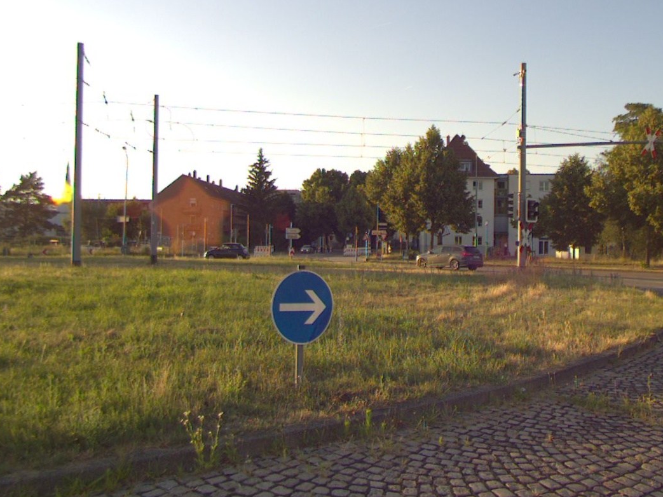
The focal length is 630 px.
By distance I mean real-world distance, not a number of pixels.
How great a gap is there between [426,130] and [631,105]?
17963mm

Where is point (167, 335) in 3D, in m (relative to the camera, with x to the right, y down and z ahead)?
(-1.80, 0.92, 7.09)

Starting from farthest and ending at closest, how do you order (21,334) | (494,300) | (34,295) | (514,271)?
1. (514,271)
2. (494,300)
3. (34,295)
4. (21,334)

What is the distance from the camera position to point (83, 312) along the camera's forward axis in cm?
880

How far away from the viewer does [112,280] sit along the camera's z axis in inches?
523

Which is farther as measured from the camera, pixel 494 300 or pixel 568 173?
pixel 568 173

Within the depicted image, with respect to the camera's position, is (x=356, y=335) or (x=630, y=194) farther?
(x=630, y=194)

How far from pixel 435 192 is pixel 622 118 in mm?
16967

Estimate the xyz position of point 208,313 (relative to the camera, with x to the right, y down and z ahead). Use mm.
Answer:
(-1655, 854, 8706)

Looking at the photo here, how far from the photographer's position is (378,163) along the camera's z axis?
224 ft

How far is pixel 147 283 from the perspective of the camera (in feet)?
37.7

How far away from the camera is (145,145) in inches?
1300

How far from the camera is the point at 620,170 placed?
46.3 m

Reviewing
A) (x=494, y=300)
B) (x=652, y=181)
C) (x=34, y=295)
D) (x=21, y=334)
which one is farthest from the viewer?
(x=652, y=181)

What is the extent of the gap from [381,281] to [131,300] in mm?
7701

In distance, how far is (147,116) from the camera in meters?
33.2

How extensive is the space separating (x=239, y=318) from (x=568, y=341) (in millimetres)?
4153

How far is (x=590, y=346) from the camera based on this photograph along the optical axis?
725 cm

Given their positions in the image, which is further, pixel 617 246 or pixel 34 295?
pixel 617 246

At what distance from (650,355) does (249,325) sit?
483 cm

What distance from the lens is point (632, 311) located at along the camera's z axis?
10915mm

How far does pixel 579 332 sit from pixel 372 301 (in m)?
3.98

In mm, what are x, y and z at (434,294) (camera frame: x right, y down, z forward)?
(2237, 958, 13428)
